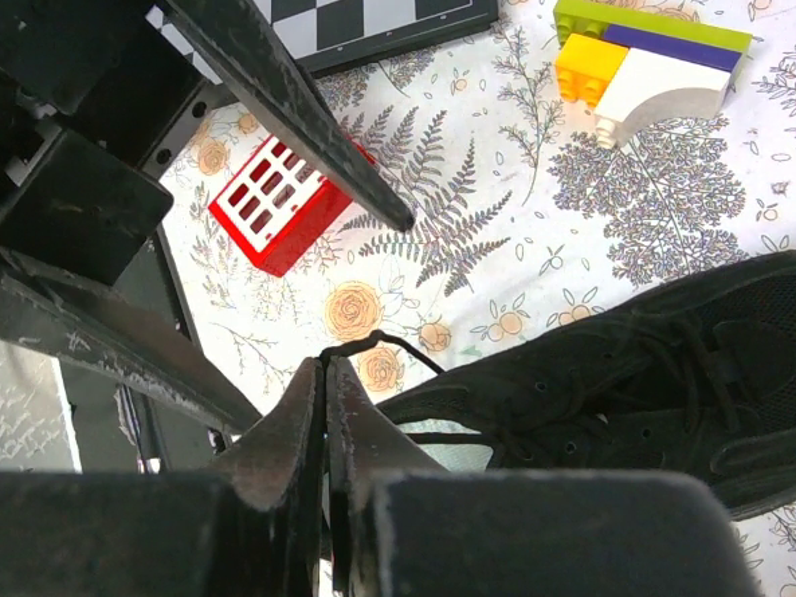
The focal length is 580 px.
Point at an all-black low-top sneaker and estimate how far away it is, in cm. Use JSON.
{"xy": [721, 380], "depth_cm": 21.2}
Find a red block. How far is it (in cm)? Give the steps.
Location: (279, 203)
Opposite edges: (237, 172), (313, 242)
Size in pixels = √((313 - 237)² + (242 - 172)²) = 103 px
Physical size ≈ 7.0 cm
Depth = focal length · physical size / size in pixels = 580 · 7.0 / 103 = 39.4 cm
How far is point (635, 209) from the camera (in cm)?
30.8
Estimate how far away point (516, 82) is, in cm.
35.1
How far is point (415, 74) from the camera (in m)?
0.38
